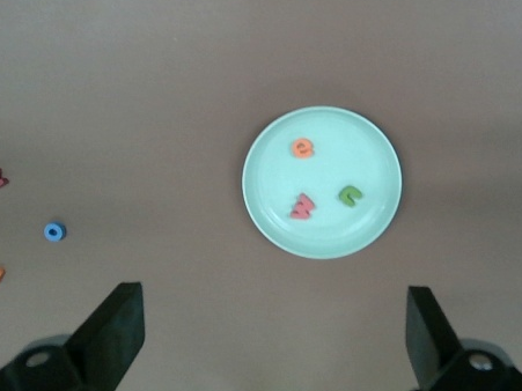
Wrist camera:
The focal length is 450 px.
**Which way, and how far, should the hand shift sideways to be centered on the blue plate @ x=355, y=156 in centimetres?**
7.5 to the right

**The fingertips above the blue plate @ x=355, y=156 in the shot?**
no

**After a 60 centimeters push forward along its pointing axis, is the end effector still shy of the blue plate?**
no

